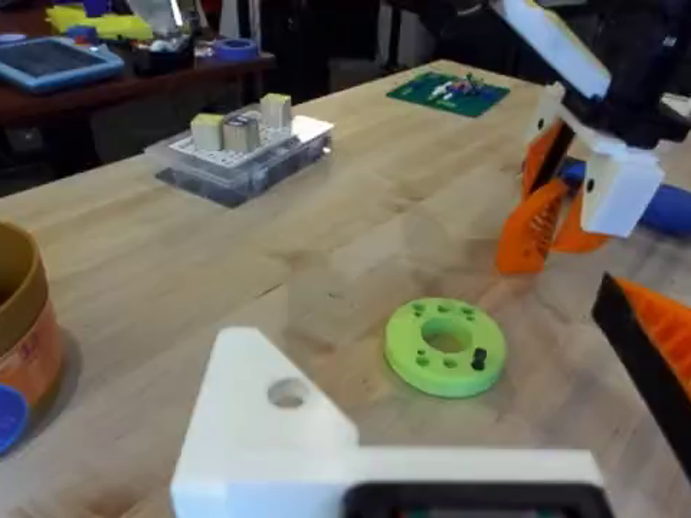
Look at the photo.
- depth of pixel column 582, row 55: 0.339 m
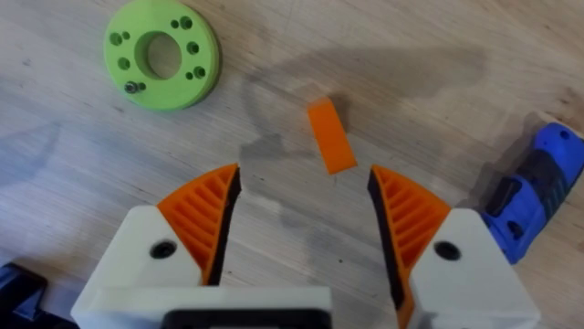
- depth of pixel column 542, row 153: 0.280 m
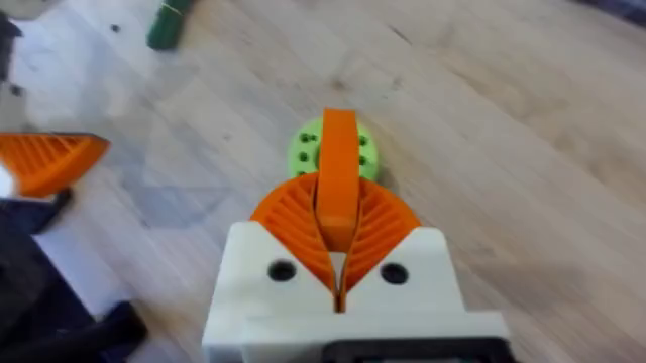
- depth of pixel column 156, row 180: 0.413 m
